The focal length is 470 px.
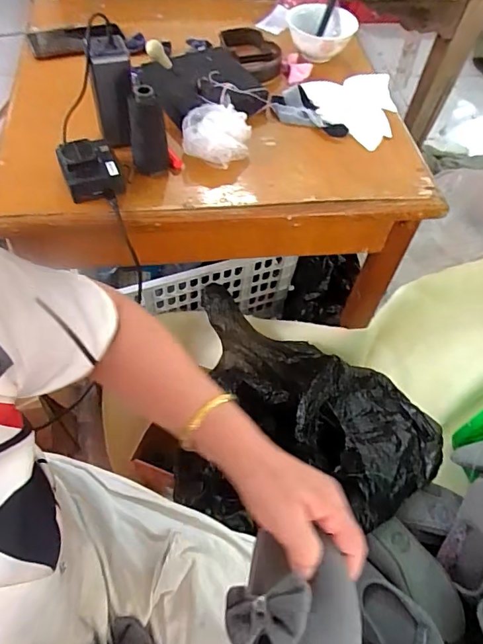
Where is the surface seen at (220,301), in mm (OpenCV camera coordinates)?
(-43, -41, 959)

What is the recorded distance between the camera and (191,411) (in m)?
0.405

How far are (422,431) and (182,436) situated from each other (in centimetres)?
61.0

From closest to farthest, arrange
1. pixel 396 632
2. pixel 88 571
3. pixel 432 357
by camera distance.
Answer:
pixel 88 571 → pixel 396 632 → pixel 432 357

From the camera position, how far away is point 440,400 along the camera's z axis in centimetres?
111.3

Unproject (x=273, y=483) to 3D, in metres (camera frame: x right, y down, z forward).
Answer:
(0.025, 0.123, 0.356)

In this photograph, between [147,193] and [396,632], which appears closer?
[147,193]

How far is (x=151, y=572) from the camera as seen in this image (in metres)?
0.481

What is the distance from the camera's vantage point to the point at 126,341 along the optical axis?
0.410 meters

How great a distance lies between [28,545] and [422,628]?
664 mm

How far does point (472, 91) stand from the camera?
1.943 meters

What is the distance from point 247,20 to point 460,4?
1.781 feet

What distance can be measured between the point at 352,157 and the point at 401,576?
2.189 feet

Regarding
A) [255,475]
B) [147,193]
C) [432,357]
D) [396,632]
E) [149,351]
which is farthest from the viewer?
[432,357]

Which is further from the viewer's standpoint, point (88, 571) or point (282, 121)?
point (282, 121)

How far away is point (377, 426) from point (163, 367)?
576 millimetres

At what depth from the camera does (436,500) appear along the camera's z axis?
85.4 centimetres

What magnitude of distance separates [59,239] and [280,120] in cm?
38.5

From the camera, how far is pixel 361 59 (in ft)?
2.691

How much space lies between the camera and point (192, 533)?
524 mm

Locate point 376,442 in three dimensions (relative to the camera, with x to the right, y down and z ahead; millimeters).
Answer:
(238, 211, 819)

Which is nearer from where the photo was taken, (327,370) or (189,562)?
(189,562)

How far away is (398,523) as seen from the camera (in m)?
0.810
